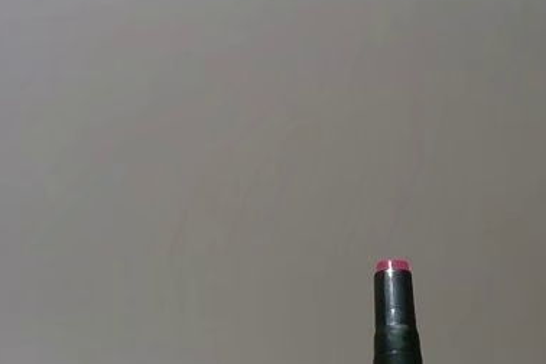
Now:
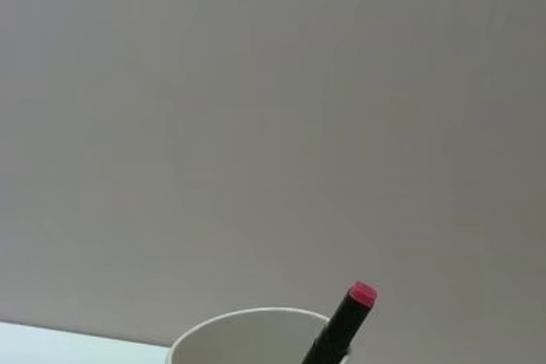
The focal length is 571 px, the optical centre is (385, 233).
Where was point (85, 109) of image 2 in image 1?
[82, 235]
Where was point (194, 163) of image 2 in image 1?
[179, 305]
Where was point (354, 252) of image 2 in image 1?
out of view
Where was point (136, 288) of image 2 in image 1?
out of view
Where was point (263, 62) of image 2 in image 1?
[263, 221]
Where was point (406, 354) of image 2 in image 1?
out of view
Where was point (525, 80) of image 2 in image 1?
[522, 280]
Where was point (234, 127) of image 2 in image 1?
[225, 277]
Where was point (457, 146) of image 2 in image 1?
[447, 333]
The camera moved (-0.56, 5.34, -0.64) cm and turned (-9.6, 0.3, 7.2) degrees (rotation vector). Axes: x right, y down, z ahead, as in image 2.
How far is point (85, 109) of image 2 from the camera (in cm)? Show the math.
Match in image 1: (82, 235)
Lens distortion: small
Without the rotation = (82, 235) rotated by (9.6, -0.3, -7.2) degrees = (72, 178)
Shift in y = 178 − 109 = 69 px
Pixels from centre = 178 − 233 = -55 px
Depth = (focal length × move down − pixels from centre × move ahead) ÷ shift = (571 × 5.34 − (-55) × (-0.64)) ÷ 69 = (3049.14 − 35.2) ÷ 69 = 3013.94 ÷ 69 = 43.7 cm
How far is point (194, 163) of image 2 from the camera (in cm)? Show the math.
Match in image 1: (179, 305)
Lens distortion: small
Without the rotation = (179, 305) rotated by (9.6, -0.3, -7.2) degrees = (182, 234)
Shift in y = 234 − 163 = 71 px
Pixels from centre = 234 − 233 = 1 px
Depth = (focal length × move down − pixels from centre × move ahead) ÷ shift = (571 × 5.34 − 1 × (-0.64)) ÷ 71 = (3049.14 − (-0.64)) ÷ 71 = 3049.78 ÷ 71 = 43.0 cm
